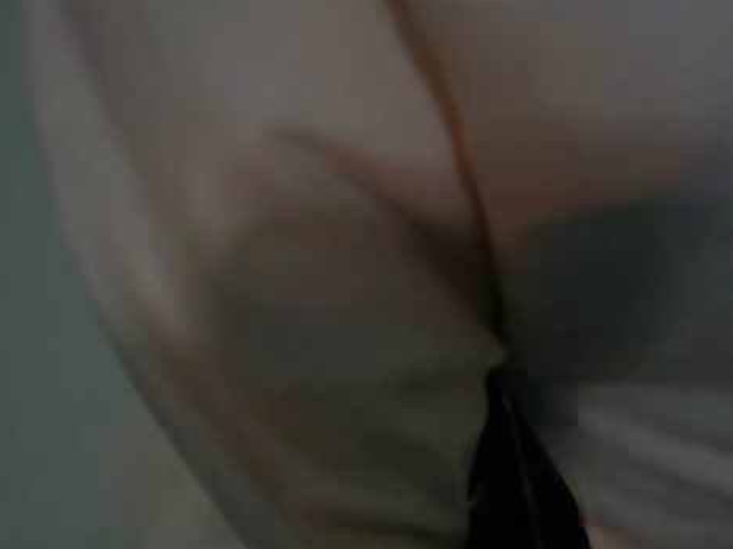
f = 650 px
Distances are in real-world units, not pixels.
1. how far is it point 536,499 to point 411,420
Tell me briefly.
The Euclidean distance from point 536,499 to point 411,420 measures 0.7 in.
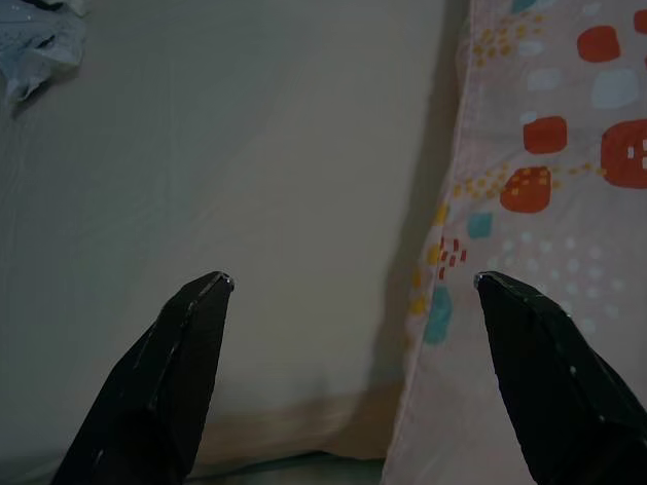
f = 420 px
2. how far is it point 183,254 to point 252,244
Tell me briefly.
The Euclidean distance from point 183,254 to point 252,244 measures 3.2 in.
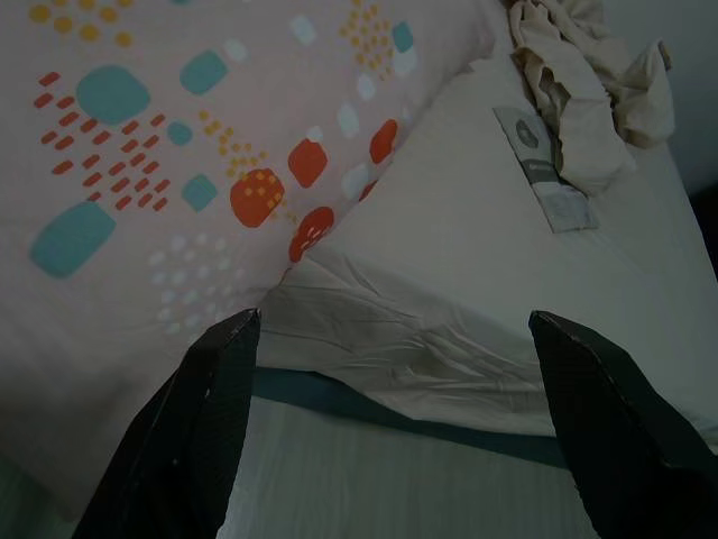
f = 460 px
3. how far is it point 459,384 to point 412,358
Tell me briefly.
The Euclidean distance from point 459,384 to point 412,358 measures 3.3 in.
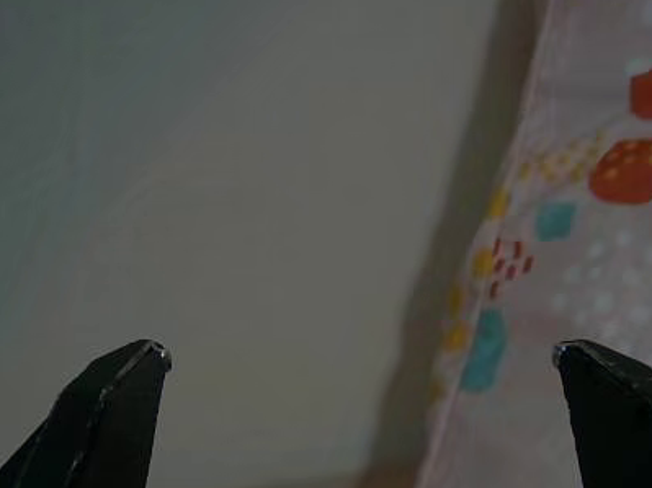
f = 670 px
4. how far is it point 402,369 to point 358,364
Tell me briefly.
The Euclidean distance from point 402,369 to point 358,364 measures 1.0 in.
